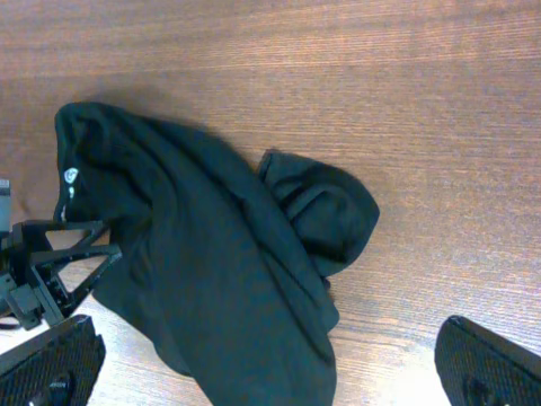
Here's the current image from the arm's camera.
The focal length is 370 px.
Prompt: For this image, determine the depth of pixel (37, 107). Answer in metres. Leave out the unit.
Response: 0.474

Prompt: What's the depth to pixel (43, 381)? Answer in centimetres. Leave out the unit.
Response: 7.3

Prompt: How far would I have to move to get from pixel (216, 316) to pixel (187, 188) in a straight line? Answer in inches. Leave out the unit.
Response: 5.1

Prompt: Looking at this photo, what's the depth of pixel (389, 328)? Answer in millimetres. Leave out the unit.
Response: 342

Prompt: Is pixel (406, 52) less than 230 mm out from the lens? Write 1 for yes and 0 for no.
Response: 0

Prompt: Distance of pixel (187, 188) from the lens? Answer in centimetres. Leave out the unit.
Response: 37.3

